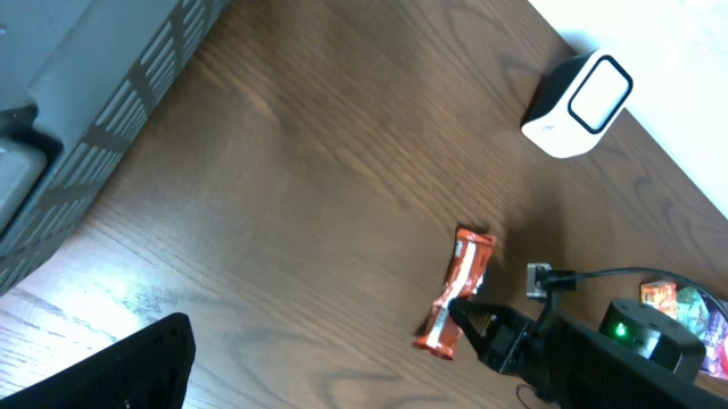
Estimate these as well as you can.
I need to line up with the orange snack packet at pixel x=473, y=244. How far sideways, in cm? right by 13.8
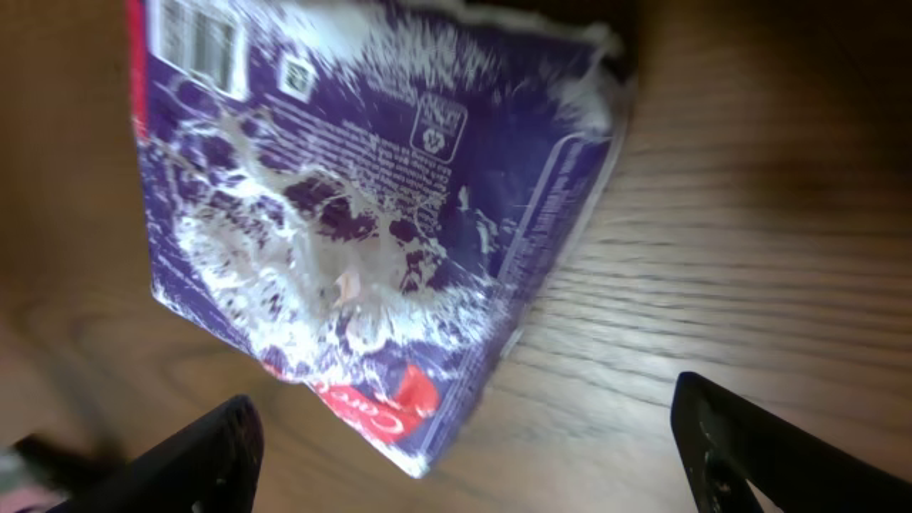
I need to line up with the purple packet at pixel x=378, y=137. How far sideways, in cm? left by 1.5
